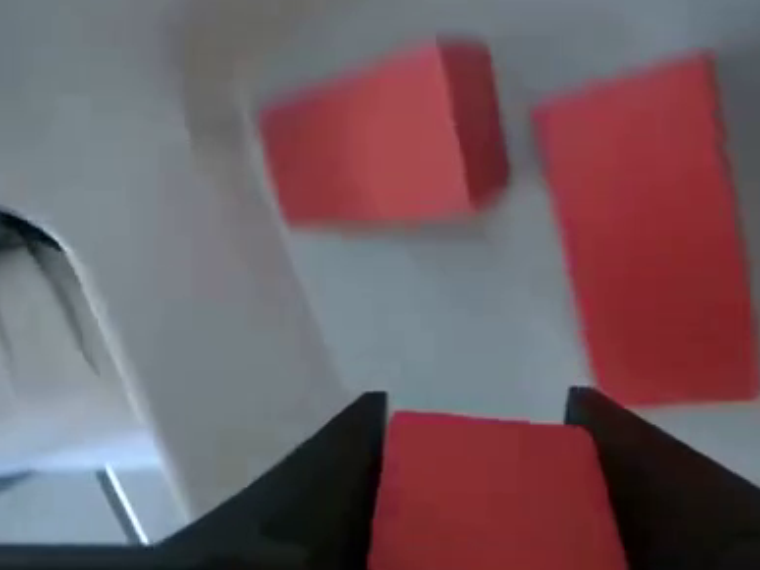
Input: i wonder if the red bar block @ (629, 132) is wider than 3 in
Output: No
